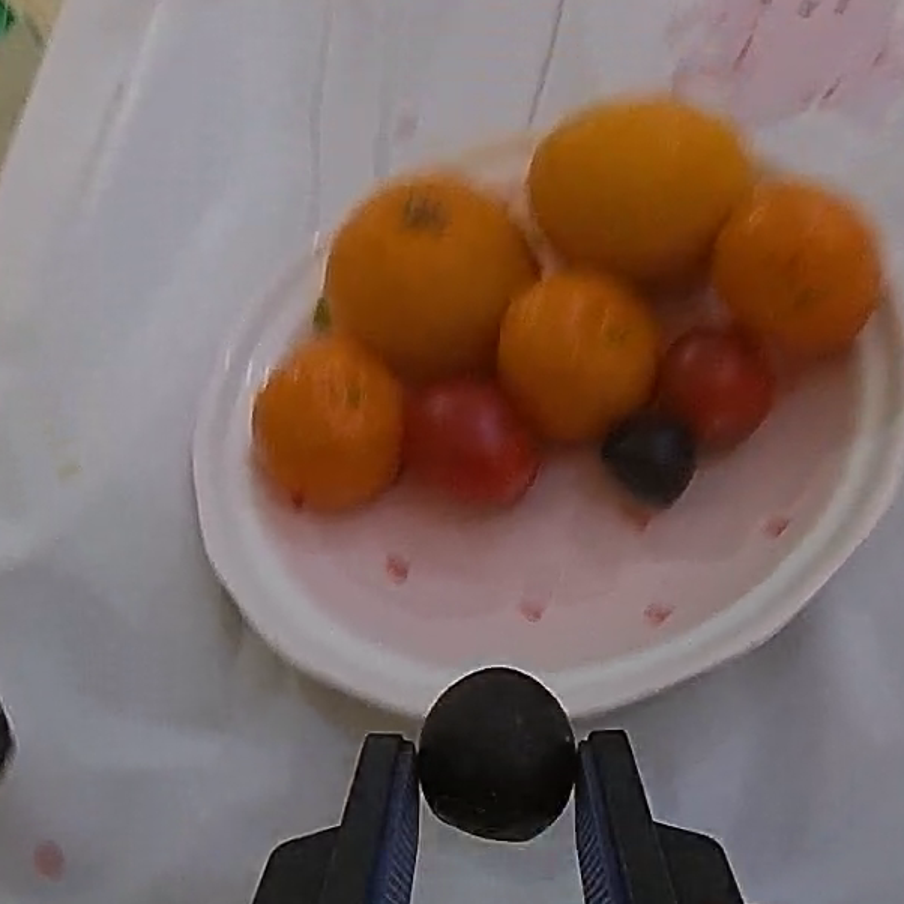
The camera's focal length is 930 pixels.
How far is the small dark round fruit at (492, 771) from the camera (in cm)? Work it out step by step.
Physical size ≈ 2.4 cm
Edges: (471, 833), (527, 676)
Size in the image = √((527 - 471)² + (833 - 676)²) = 167 px
Distance = focal length · physical size / size in the image = 930 · 2.4 / 167 = 13.4 cm
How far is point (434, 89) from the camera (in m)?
0.33
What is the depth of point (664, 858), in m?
0.09
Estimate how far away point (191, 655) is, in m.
0.25
